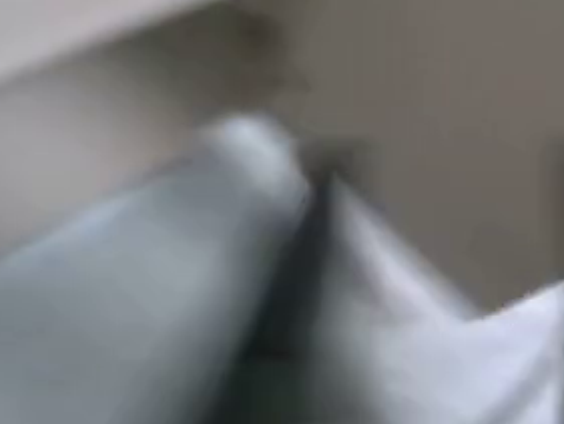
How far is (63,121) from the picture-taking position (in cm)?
72.8

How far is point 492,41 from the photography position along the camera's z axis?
500mm

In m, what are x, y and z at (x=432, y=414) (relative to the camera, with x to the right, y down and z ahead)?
(0.199, 0.265, 0.850)

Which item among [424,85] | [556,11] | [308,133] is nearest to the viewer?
[556,11]

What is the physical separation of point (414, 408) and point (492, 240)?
28.6cm

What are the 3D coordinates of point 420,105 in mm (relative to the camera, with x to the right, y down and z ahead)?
(131, -100, 603)

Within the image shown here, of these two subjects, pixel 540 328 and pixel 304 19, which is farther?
pixel 540 328

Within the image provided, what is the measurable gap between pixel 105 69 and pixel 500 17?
17.58 inches

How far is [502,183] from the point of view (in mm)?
603

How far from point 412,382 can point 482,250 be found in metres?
0.244

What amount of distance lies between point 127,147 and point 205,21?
0.539ft

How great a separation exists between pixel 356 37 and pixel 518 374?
0.565 metres

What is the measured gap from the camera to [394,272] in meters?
0.893

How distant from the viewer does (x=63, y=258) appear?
803mm

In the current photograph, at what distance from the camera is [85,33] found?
474mm

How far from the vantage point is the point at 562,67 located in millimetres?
472

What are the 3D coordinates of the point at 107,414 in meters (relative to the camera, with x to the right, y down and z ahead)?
(-0.179, 0.215, 0.763)

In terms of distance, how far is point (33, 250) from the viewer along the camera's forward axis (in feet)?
2.599

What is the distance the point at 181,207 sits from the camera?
2.805 feet

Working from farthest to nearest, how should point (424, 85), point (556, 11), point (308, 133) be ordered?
point (308, 133) > point (424, 85) > point (556, 11)

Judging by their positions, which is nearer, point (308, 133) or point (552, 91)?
point (552, 91)

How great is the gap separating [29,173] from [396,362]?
0.480 metres

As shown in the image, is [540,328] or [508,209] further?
[540,328]
